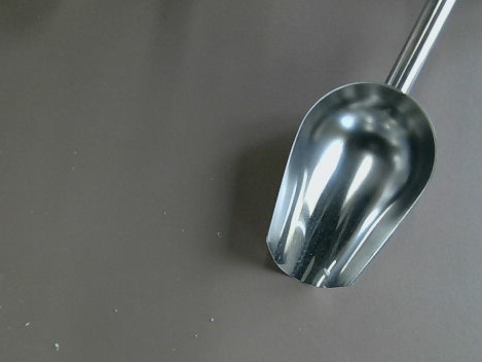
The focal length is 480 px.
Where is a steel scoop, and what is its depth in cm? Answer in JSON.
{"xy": [358, 172], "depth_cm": 34.7}
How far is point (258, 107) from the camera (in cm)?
37.3
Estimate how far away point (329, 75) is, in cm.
37.9
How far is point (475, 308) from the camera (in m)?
0.360
